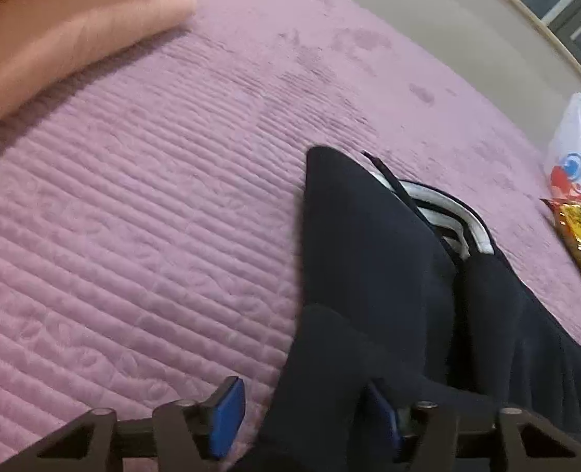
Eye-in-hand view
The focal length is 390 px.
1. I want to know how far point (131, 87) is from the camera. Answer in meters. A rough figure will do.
~0.26 m
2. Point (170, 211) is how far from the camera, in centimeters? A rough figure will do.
~22 cm
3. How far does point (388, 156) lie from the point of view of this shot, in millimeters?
~384 mm
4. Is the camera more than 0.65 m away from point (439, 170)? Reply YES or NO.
NO
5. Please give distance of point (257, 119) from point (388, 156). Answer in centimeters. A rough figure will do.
~15 cm
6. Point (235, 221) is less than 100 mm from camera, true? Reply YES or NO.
NO
